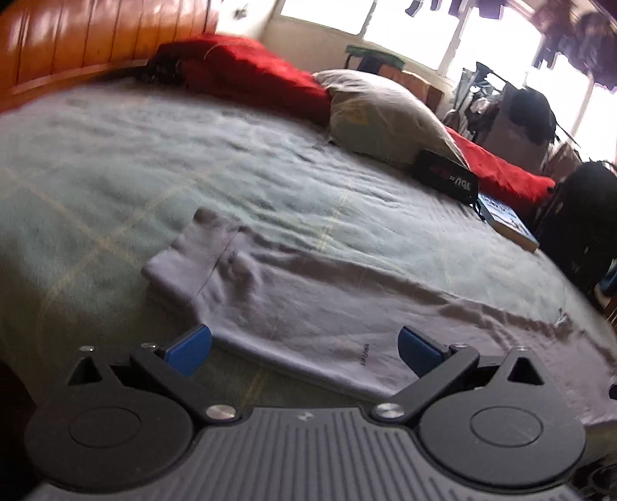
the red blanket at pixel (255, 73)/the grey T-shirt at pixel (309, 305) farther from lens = The red blanket.
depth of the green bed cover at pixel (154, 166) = 29.0 centimetres.
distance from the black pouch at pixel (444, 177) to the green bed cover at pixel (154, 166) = 66.3 centimetres.
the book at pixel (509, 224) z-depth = 64.0 centimetres.
